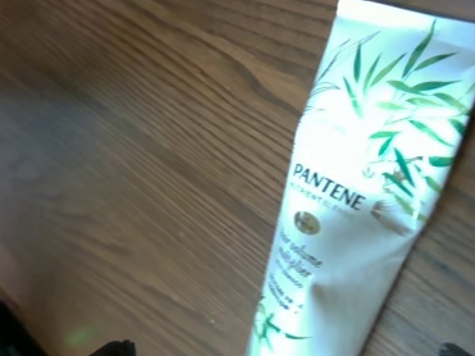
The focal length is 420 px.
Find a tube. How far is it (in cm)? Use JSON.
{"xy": [409, 59], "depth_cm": 13.6}
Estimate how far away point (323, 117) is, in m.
0.160
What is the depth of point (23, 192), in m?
0.363
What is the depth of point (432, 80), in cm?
13.2
